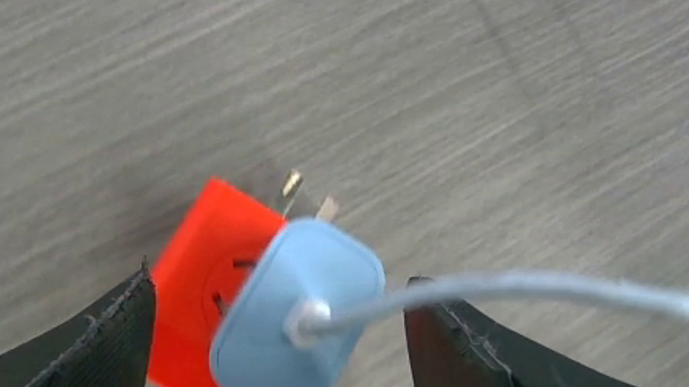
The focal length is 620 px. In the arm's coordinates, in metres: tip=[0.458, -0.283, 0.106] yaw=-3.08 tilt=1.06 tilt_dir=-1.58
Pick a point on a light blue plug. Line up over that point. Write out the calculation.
Light blue plug: at (313, 261)
Going straight down, the gripper lands at: (284, 289)
Gap right in the picture ≈ 0.004 m
Gap up in the picture ≈ 0.006 m
Picture right, in the arm's axes = (cos(yaw), sin(yaw)) = (cos(-3.08), sin(-3.08)) = (-0.998, -0.062)
Picture up, in the arm's axes = (-sin(yaw), cos(yaw)) = (0.062, -0.998)
Move = gap right * picture right + gap up * picture up = 0.004 * (-0.998, -0.062) + 0.006 * (0.062, -0.998) = (-0.004, -0.006) m
New position = tip + move = (0.458, -0.283) + (-0.004, -0.006) = (0.454, -0.289) m
Distance to move = sqrt((-0.004)^2 + (-0.006)^2) = 0.007 m
Lined up to begin with (within 0.02 m)? 0.007 < 0.02, so yes
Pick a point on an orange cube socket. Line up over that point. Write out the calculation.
Orange cube socket: at (228, 227)
Going straight down, the gripper lands at: (284, 289)
Gap right in the picture ≈ -0.013 m
Gap up in the picture ≈ 0.020 m
Picture right, in the arm's axes = (cos(yaw), sin(yaw)) = (cos(-3.08), sin(-3.08)) = (-0.998, -0.062)
Picture up, in the arm's axes = (-sin(yaw), cos(yaw)) = (0.062, -0.998)
Move = gap right * picture right + gap up * picture up = -0.013 * (-0.998, -0.062) + 0.020 * (0.062, -0.998) = (0.014, -0.019) m
New position = tip + move = (0.458, -0.283) + (0.014, -0.019) = (0.472, -0.302) m
Distance to move = sqrt(0.014^2 + (-0.019)^2) = 0.024 m
Lined up to begin with (within 0.02 m)? 0.024 >= 0.02, so no
